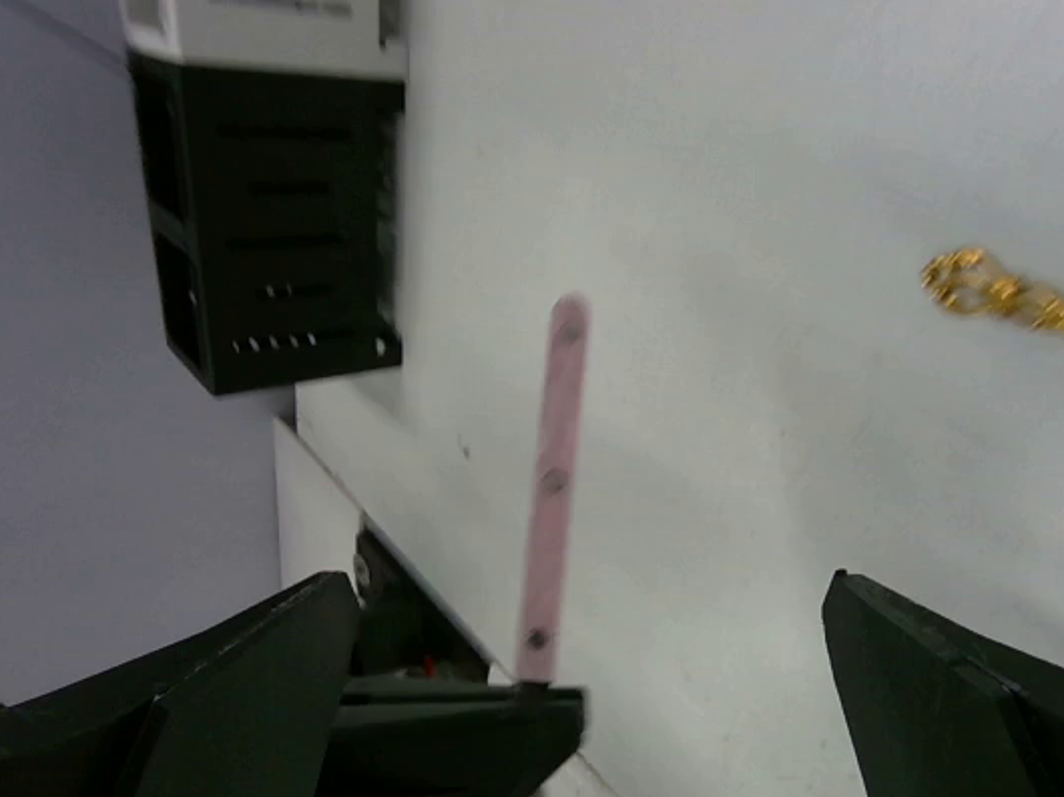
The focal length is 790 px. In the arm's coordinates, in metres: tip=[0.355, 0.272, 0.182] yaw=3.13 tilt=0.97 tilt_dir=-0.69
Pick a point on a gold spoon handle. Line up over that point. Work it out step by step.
Gold spoon handle: at (964, 282)
Going straight down, the gripper lands at: (999, 430)
Error right in the picture ≈ -0.018 m
Error up in the picture ≈ 0.047 m
Picture right, in the arm's axes = (cos(yaw), sin(yaw)) = (cos(3.13), sin(3.13)) = (-1.000, 0.012)
Picture up, in the arm's axes = (-sin(yaw), cos(yaw)) = (-0.012, -1.000)
Move = error right × picture right + error up × picture up = -0.018 × (-1.000, 0.012) + 0.047 × (-0.012, -1.000) = (0.017, -0.047) m
New position = tip + move = (0.355, 0.272) + (0.017, -0.047) = (0.372, 0.225) m
Distance to move = √(0.017² + (-0.047)²) = 0.050 m
Lined up before the move (within 0.02 m)? 0.050 ≥ 0.02, so no
